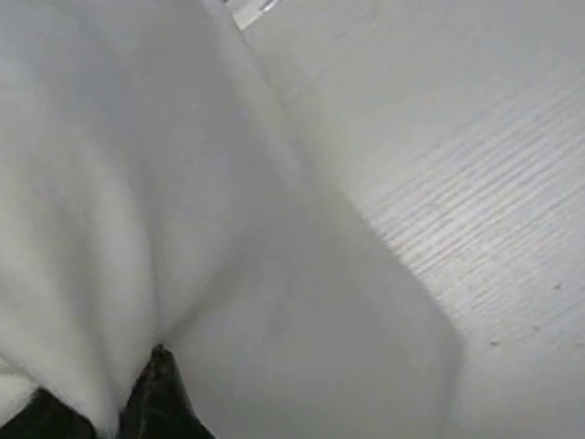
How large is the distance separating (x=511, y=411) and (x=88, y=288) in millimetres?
279

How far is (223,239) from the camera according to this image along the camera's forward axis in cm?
18.9

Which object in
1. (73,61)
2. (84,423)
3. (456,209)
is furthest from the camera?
(456,209)

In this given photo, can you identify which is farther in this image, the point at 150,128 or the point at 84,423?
the point at 150,128

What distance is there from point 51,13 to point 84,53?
1.1 cm

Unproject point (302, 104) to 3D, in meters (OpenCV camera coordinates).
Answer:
(0.004, -0.058, 0.415)

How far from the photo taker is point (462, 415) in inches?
14.82

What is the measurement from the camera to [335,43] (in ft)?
1.372

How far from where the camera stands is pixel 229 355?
18.6cm

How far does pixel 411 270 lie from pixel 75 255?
0.875ft

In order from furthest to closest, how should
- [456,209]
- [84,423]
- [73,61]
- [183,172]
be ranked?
[456,209] → [183,172] → [73,61] → [84,423]

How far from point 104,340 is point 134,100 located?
0.061 meters

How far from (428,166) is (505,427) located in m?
0.126

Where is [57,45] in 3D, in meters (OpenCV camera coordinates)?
(-0.047, -0.035, 0.157)

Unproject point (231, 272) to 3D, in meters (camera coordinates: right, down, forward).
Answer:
(-0.015, 0.013, 0.189)

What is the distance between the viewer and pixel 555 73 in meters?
0.400

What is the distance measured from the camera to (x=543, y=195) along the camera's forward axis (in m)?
0.390

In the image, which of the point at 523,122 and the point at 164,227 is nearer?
the point at 164,227

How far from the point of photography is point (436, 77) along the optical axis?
1.337ft

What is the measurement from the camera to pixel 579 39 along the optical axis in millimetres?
401

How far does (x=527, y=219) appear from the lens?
389 mm

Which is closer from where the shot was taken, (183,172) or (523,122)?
(183,172)

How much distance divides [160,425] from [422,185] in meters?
0.312
